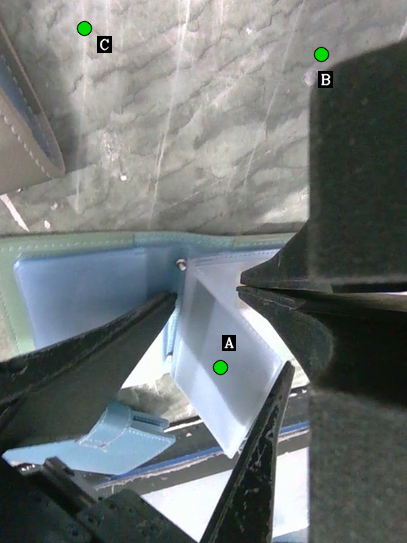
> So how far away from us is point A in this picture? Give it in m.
From the lens, point A is about 0.161 m away.
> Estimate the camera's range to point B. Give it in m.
Point B has a depth from the camera of 0.123 m.
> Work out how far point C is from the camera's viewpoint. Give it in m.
In camera coordinates, point C has a depth of 0.105 m.
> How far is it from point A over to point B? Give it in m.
Between point A and point B, the distance is 0.125 m.
